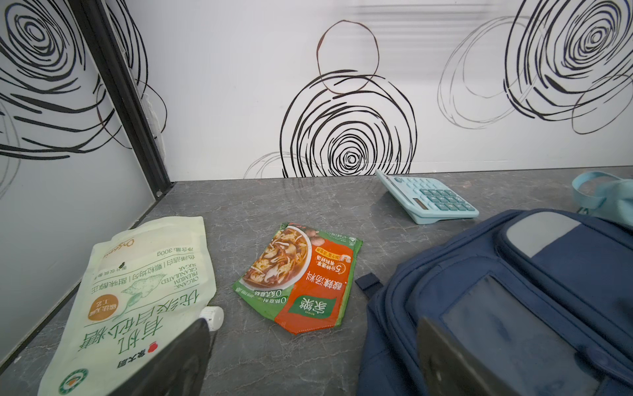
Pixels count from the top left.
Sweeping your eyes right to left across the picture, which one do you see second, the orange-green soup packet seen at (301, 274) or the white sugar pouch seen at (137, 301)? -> the white sugar pouch
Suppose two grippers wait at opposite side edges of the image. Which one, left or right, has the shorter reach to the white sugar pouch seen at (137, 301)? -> left
